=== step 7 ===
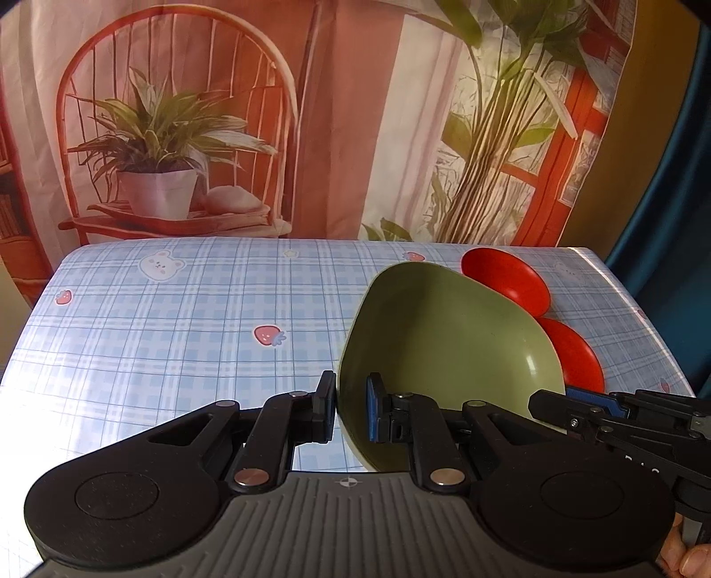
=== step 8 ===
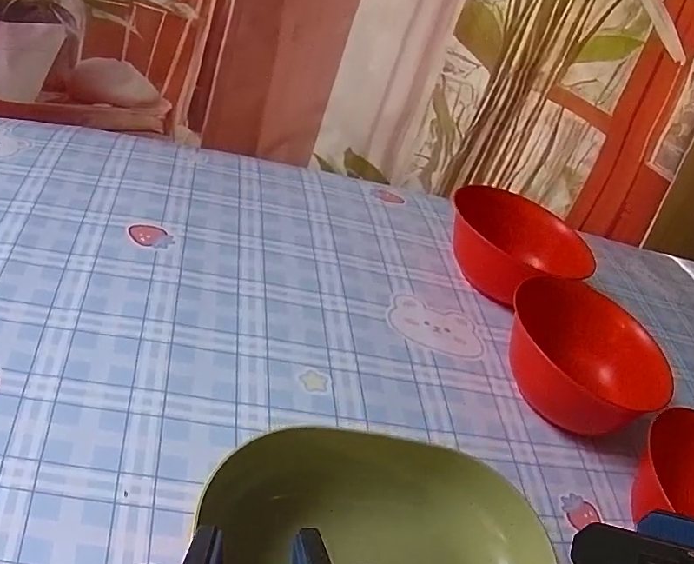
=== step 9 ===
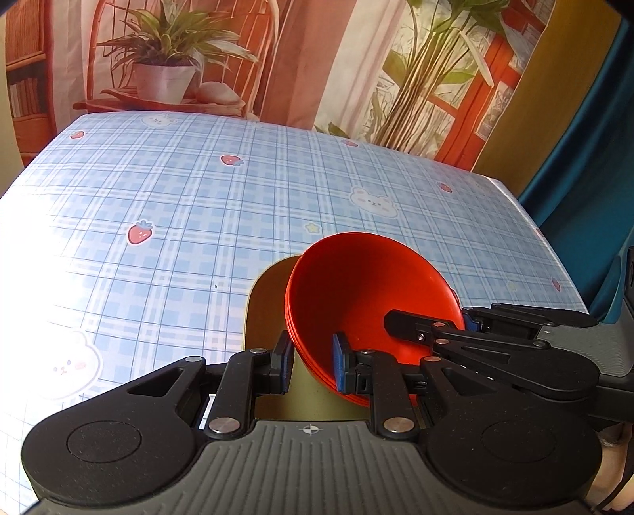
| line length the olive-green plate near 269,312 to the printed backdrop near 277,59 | 19.9 inches. |
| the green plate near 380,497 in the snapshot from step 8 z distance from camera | 9.9 inches. |
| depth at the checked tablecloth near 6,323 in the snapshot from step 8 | 12.2 inches. |
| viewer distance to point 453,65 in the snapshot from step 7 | 14.1 inches. |
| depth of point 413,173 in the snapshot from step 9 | 18.9 inches. |
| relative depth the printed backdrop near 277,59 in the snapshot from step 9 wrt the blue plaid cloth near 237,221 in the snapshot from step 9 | 6.8 inches. |
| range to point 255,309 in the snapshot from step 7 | 13.3 inches. |
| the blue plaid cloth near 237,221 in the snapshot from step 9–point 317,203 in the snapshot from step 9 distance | 4.0 inches. |
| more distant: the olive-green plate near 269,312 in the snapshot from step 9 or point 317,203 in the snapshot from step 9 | Point 317,203 in the snapshot from step 9. |
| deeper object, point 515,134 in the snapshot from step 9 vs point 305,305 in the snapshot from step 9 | Point 515,134 in the snapshot from step 9. |
